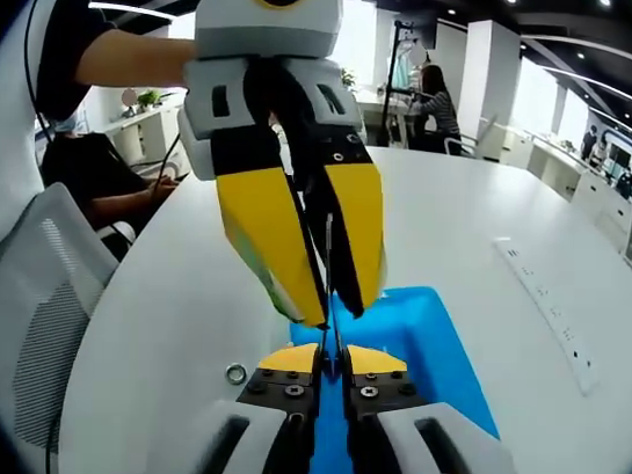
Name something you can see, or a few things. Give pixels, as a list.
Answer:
- thin tweezers (329, 267)

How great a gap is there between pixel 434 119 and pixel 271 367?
7.718ft

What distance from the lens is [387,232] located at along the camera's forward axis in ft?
1.111

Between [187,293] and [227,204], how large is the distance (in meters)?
0.225

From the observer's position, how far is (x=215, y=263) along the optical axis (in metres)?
0.282

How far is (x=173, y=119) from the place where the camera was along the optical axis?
2.729m

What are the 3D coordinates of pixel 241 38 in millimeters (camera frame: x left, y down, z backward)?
(38, -94, -85)

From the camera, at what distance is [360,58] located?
311.5 centimetres

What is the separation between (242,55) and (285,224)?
96 millimetres

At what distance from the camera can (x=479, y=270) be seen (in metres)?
0.274

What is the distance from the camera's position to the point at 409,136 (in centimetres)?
195.3

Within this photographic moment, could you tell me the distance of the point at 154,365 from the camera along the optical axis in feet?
0.553

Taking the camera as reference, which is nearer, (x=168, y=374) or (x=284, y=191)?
(x=284, y=191)

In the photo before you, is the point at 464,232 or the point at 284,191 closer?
the point at 284,191

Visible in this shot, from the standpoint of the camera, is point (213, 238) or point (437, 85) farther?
point (437, 85)

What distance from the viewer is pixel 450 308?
229 millimetres

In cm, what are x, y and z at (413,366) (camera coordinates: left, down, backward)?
(-8.2, 11.3, -17.9)

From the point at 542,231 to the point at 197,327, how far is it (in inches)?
24.31
